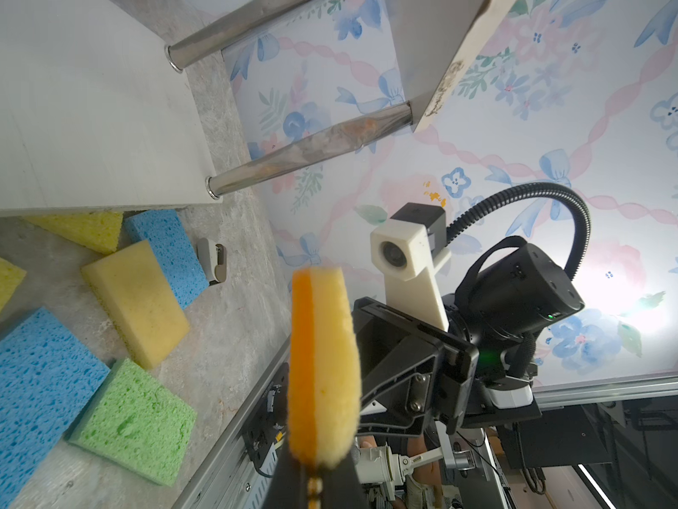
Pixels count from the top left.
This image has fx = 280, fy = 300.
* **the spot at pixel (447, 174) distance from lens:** 69.3 cm
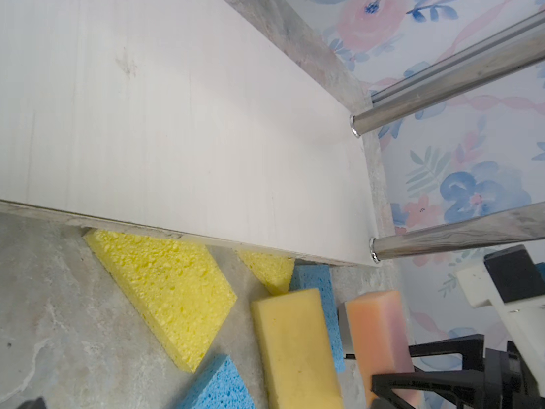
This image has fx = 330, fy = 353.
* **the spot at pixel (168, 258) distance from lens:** 23.5 cm
